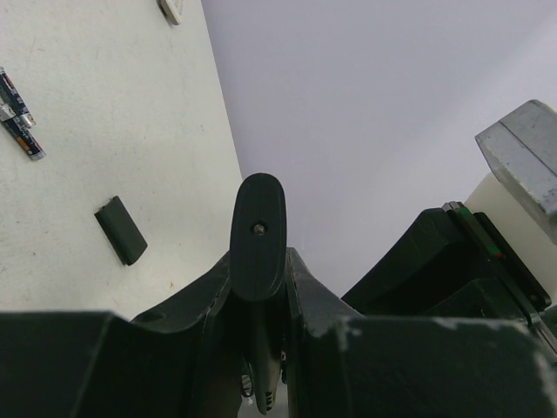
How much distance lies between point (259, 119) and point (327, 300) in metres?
0.767

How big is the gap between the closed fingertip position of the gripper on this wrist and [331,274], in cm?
72.6

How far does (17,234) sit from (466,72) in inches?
32.91

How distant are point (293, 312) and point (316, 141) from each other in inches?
29.63

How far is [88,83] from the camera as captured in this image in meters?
0.336

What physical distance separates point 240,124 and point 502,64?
586 millimetres

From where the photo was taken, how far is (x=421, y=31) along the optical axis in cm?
73.2

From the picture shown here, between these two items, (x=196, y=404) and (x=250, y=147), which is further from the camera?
(x=250, y=147)

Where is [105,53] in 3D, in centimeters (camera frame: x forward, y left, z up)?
(37.4, 18.9, 17.6)

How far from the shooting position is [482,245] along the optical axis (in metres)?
0.152

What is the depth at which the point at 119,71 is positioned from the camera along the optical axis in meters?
0.394

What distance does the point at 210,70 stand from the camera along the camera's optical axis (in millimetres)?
726

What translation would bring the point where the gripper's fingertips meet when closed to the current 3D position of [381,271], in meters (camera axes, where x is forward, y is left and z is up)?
(0.034, -0.061, -0.014)

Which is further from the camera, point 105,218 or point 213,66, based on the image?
point 213,66

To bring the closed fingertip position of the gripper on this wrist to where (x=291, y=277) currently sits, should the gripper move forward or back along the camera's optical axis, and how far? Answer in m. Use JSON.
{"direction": "back", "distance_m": 0.045}

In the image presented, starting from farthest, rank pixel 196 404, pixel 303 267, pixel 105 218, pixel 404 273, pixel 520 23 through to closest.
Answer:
1. pixel 520 23
2. pixel 105 218
3. pixel 404 273
4. pixel 303 267
5. pixel 196 404

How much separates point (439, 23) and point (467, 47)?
0.078 metres

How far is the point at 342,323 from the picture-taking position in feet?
0.111

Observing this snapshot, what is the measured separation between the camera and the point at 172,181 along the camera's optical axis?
471mm

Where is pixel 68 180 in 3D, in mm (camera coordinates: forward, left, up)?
(288, 177, 27)

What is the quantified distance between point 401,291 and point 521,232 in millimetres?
60

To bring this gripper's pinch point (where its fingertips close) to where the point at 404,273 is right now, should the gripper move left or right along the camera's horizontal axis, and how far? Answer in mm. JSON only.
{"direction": "right", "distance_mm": 69}

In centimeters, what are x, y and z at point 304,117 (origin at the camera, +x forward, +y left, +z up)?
(79.7, -6.4, 22.3)

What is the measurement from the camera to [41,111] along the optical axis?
0.273 meters

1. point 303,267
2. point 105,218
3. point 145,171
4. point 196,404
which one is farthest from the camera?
point 145,171

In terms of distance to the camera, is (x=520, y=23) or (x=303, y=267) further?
(x=520, y=23)

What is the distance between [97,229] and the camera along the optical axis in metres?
0.312
